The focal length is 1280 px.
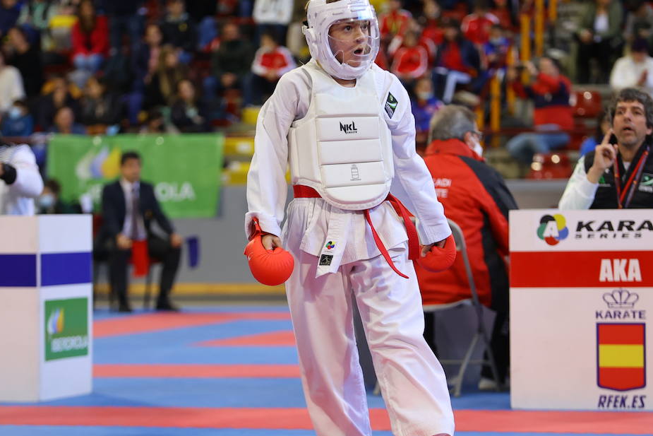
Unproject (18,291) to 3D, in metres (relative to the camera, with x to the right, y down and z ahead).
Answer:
(-1.76, 0.42, 7.36)

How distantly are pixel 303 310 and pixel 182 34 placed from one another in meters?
14.1

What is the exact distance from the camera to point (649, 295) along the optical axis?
662 cm

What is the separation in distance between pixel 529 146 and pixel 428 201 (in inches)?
359

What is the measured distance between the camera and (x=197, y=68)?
18.2m

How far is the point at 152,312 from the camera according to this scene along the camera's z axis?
45.3ft

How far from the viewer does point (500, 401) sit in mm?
7101

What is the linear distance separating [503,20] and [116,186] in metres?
6.17

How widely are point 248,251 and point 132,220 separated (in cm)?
957

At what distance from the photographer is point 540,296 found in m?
6.79

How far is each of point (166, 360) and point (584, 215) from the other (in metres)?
3.93

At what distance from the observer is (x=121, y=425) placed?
6.48 m

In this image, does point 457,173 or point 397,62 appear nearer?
point 457,173

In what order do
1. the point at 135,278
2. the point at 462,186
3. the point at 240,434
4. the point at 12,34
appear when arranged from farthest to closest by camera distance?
1. the point at 12,34
2. the point at 135,278
3. the point at 462,186
4. the point at 240,434

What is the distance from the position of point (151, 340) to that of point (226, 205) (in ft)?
13.6

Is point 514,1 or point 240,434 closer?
point 240,434

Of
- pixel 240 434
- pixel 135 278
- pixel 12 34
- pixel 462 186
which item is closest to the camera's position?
pixel 240 434

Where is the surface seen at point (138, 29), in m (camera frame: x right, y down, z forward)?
(-2.72, -2.73, 18.62)

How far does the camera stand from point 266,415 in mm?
6771

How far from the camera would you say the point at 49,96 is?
55.6 ft

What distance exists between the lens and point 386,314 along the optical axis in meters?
4.72

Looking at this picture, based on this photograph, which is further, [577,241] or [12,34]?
[12,34]

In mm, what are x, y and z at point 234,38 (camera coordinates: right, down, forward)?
(-1257, -2457, 17561)
